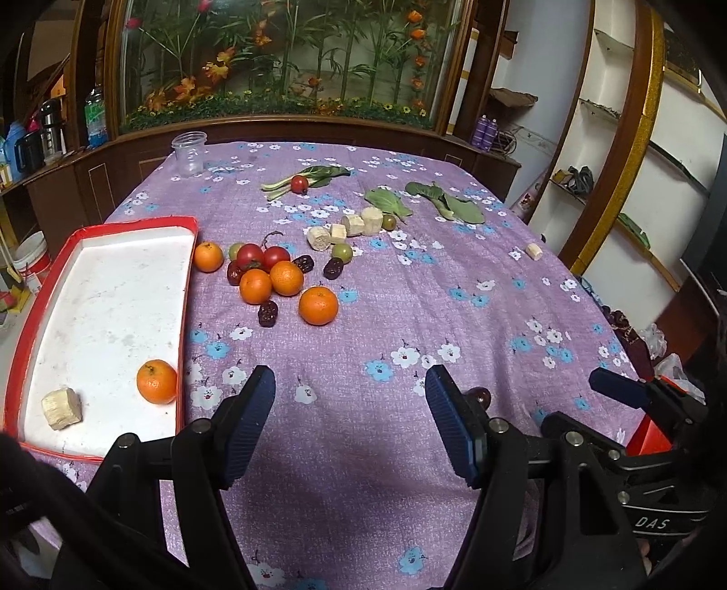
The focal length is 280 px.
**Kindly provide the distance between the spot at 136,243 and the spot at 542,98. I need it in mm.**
2104 mm

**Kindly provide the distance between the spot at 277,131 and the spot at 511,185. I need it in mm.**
1520 mm

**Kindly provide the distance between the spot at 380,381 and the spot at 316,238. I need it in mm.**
190 mm

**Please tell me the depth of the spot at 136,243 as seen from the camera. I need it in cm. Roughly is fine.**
29 cm

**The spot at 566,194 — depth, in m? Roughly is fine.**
1.12 m

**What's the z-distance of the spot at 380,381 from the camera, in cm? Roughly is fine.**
23 cm

